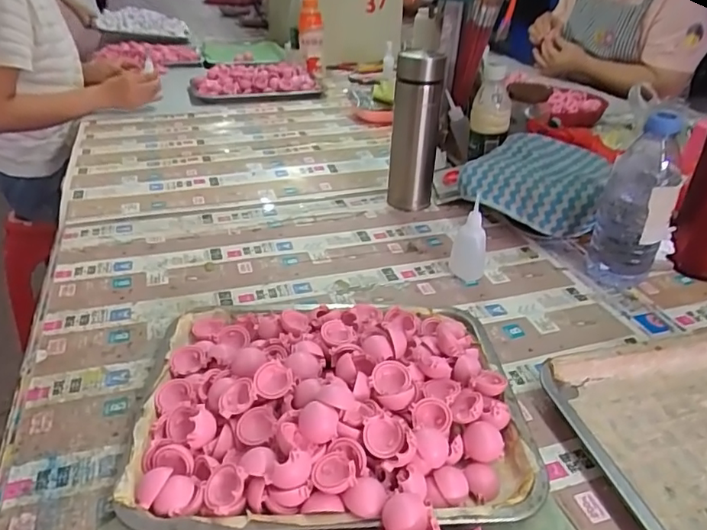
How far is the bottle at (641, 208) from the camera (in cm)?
61.1
